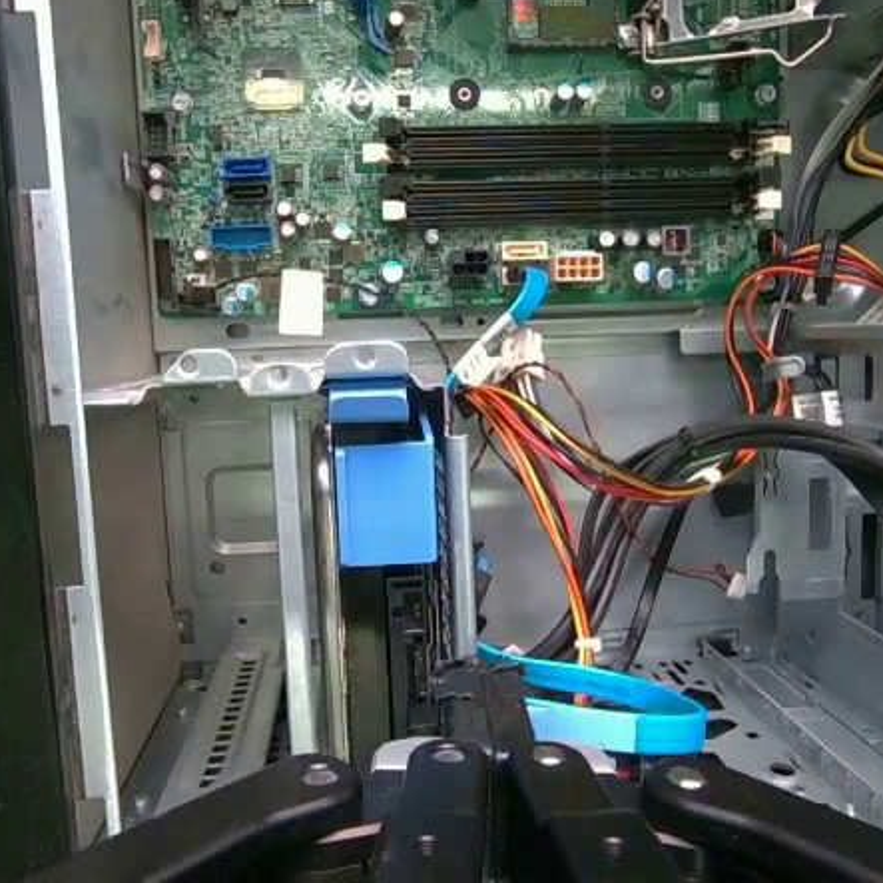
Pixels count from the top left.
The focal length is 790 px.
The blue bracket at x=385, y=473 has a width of 0.8 in.
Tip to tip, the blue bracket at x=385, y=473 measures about 1.6 in.
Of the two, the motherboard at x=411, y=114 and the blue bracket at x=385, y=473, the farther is the motherboard.
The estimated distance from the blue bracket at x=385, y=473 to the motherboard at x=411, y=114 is 7.2 in.
